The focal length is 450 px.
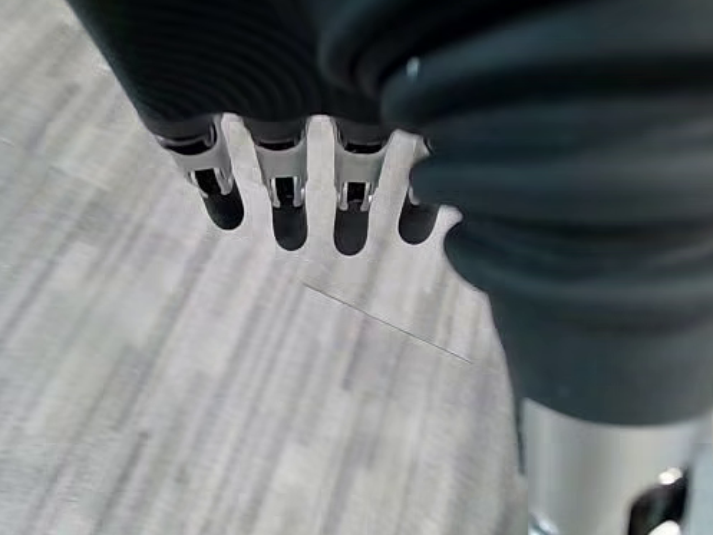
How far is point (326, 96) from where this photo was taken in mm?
86

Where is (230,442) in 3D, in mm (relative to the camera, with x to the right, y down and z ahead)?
(-156, 217, 531)

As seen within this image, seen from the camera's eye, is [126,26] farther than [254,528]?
No

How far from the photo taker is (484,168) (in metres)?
0.066

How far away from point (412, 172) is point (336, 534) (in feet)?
1.868

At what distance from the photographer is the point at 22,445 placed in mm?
466

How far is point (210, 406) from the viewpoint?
53.8 centimetres

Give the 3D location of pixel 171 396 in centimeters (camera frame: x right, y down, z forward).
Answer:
(-22.8, 15.9, 52.9)

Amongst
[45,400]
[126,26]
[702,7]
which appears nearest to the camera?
[702,7]

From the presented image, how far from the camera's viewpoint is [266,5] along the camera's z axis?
0.216ft

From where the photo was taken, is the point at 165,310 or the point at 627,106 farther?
the point at 165,310

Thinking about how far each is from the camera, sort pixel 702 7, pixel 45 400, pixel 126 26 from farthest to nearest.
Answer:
pixel 45 400
pixel 126 26
pixel 702 7

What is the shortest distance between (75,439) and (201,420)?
139 millimetres

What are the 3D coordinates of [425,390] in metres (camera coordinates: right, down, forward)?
(0.098, 0.177, 0.631)

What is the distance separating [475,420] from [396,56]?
648 millimetres

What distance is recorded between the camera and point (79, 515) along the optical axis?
0.459m

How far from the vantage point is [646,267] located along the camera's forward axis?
0.211 ft

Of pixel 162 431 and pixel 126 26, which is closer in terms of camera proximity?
pixel 126 26

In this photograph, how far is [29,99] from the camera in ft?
1.965

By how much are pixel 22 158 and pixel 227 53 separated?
2.138 ft

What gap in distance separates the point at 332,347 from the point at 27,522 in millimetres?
397

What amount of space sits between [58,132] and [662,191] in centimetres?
71.5

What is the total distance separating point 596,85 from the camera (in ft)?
0.177
